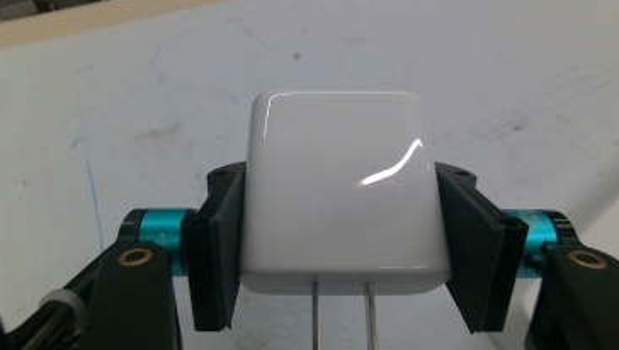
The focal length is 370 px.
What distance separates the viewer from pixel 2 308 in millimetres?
154

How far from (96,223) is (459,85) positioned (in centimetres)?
23.0

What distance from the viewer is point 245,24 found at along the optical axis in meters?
0.284

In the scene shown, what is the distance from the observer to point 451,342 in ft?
0.491

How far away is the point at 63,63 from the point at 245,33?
12.8 centimetres

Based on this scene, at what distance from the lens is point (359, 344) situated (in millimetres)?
149

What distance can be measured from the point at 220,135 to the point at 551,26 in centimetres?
26.7

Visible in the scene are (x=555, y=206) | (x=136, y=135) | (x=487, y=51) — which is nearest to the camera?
(x=555, y=206)

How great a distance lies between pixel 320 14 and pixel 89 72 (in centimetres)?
17.3

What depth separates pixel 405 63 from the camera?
25.8 centimetres

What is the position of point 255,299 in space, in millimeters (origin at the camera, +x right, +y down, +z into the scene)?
(-23, 54, 158)

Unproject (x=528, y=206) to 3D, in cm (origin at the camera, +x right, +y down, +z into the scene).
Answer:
(11.2, 1.6, 19.0)

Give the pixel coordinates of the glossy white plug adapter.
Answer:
[339,201]

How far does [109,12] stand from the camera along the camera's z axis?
292 mm

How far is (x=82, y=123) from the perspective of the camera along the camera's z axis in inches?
8.63

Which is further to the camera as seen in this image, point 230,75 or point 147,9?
point 147,9

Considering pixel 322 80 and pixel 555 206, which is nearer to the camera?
pixel 555 206

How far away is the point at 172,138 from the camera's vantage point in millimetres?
213
